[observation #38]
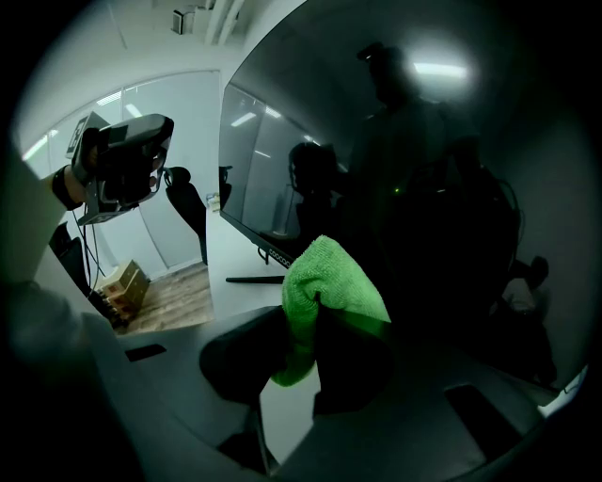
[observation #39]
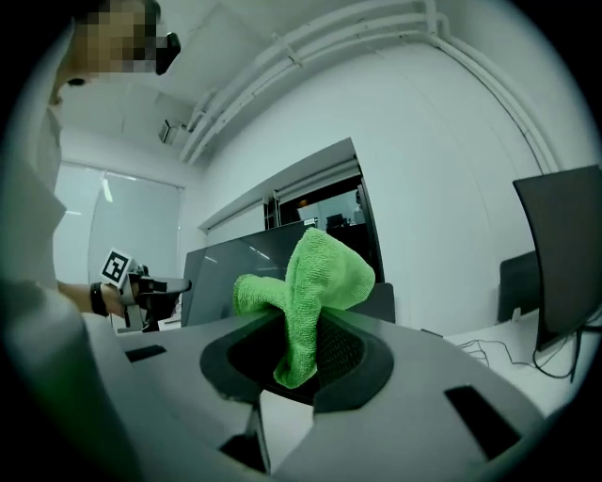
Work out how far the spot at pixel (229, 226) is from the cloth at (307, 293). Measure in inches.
Around 66.7 inches.

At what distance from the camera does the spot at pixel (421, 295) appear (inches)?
The spot at pixel (421, 295) sits about 17.6 inches away.

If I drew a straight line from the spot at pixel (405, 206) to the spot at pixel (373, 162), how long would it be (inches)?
approx 10.5 inches

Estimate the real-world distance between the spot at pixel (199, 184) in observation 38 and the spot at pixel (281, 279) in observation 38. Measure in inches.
Best guess: 68.1 inches.

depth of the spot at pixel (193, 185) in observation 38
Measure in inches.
About 41.1 inches from the camera.

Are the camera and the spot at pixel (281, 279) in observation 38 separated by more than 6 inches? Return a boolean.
True

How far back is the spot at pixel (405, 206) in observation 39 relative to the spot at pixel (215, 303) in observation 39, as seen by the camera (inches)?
I'd say 6.1 inches.

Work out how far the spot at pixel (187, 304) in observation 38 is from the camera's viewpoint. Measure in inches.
The camera is 42.0 inches from the spot at pixel (187, 304) in observation 38.

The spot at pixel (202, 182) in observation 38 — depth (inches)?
Depth: 55.0 inches.

